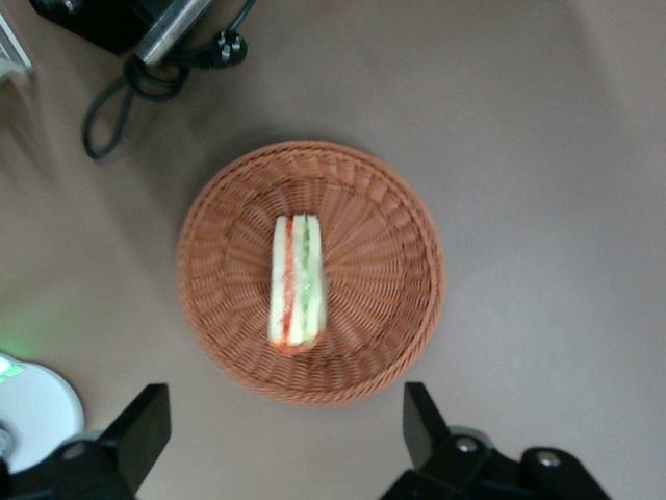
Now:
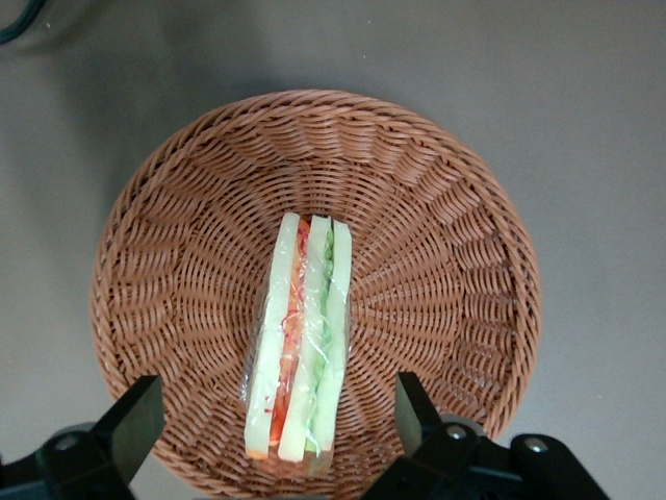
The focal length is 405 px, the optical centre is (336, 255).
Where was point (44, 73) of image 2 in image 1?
[126, 166]
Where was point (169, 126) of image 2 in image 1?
[201, 180]
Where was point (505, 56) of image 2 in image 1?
[394, 89]
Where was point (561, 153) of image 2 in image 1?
[446, 140]
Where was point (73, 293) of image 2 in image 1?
[166, 292]
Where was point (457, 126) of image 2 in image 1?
[374, 139]
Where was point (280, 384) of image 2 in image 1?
[285, 308]
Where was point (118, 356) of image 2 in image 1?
[200, 320]
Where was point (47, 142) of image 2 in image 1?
[135, 205]
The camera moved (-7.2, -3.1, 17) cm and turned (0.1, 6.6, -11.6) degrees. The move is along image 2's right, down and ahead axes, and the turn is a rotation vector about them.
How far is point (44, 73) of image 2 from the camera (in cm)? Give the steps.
In image 1: (126, 166)
Lens distortion: small
Without the rotation = (126, 166) rotated by (-0.1, -6.6, 11.6) degrees = (88, 113)
Disparity in x = 88 - 44 = 44 px
Pixels from centre = 88 - 336 = -248 px
Depth = (focal length * move right - pixels from centre * move ahead) / disparity = (405 * (-7.2) - (-248) * 17) / 44 = (-2916 - (-4216)) / 44 = 1300 / 44 = 29.5 cm
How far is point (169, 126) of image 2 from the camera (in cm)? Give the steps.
In image 1: (201, 180)
Lens distortion: small
Without the rotation = (201, 180) rotated by (-0.1, -6.6, 11.6) degrees = (166, 146)
Disparity in y = 146 - 126 = 20 px
Pixels from centre = 146 - 255 = -109 px
Depth = (focal length * move down - pixels from centre * move ahead) / disparity = (405 * (-3.1) - (-109) * 17) / 20 = (-1255.5 - (-1853)) / 20 = 597.5 / 20 = 29.9 cm
